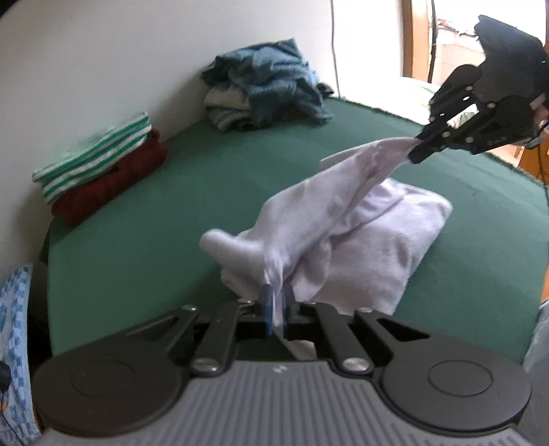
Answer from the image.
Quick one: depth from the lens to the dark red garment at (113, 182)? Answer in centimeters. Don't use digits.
forty-two centimetres
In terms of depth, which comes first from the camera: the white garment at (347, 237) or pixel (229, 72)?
the white garment at (347, 237)
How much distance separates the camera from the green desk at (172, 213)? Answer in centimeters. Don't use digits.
thirty-seven centimetres
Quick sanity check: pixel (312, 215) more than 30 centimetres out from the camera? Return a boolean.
false
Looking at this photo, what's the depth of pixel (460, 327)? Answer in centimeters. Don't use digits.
nineteen centimetres
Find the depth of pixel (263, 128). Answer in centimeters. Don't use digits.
fifty-two centimetres
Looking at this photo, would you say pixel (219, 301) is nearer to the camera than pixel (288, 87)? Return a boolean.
true
